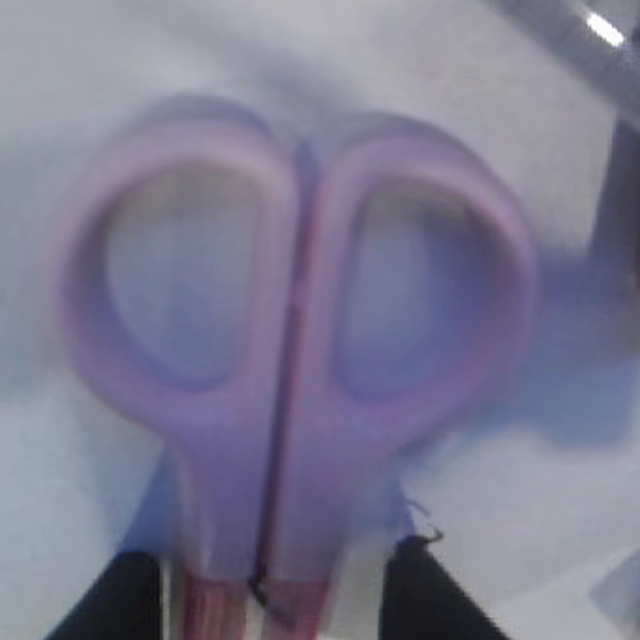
Moving the ruler near x=579, y=2 only sideways to close the gap with the purple-handled scissors near x=274, y=447, does it go left or right?
Answer: left
I want a half-size crop that includes the ruler near x=579, y=2. Which half do I discard, right or left?
Answer: left
